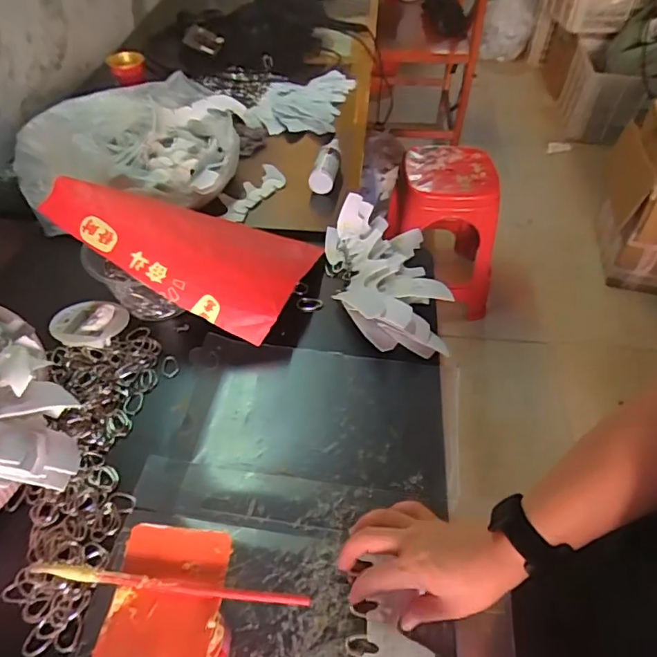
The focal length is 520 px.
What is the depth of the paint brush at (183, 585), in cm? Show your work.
Edges: (29, 566), (311, 605)
True size across the line of sight ≈ 20.9 cm
Size in pixels = √((311 - 29)² + (605 - 566)²) = 285 px
Depth = focal length · true size / size in pixels = 520 · 20.9 / 285 = 38.1 cm
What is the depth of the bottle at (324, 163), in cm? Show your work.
Edges: (336, 137), (316, 194)
True size across the line of sight ≈ 9.8 cm
Size in pixels = √((336 - 316)² + (194 - 137)²) = 60 px
Depth = focal length · true size / size in pixels = 520 · 9.8 / 60 = 84.9 cm
